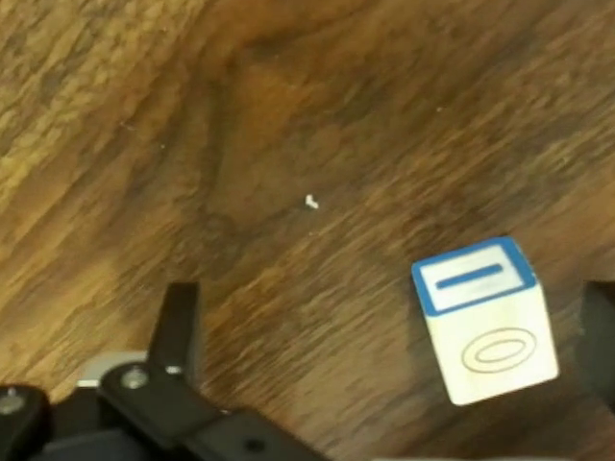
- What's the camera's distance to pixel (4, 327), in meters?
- 0.209 meters
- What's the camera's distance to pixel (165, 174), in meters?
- 0.190 meters
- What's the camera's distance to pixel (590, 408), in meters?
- 0.237 meters
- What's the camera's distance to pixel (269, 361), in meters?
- 0.221 meters
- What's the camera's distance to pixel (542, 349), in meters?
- 0.188 meters
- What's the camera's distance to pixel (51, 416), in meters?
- 0.108 meters
